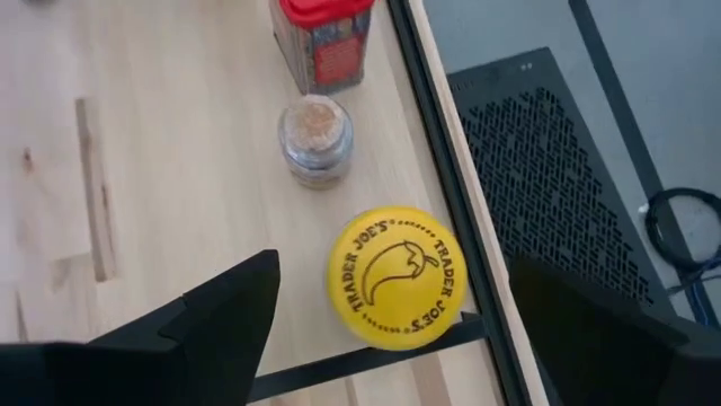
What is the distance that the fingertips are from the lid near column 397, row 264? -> It's 13 millimetres.
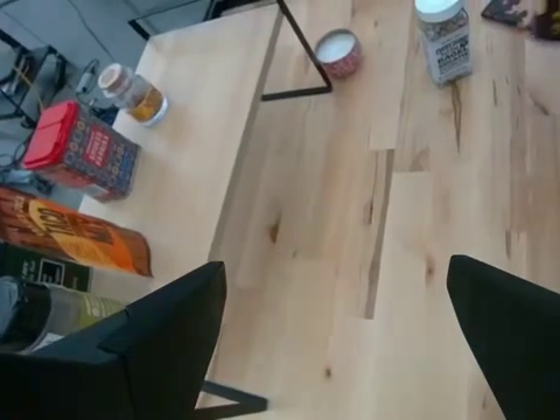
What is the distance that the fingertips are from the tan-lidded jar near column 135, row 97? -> It's 353 millimetres.
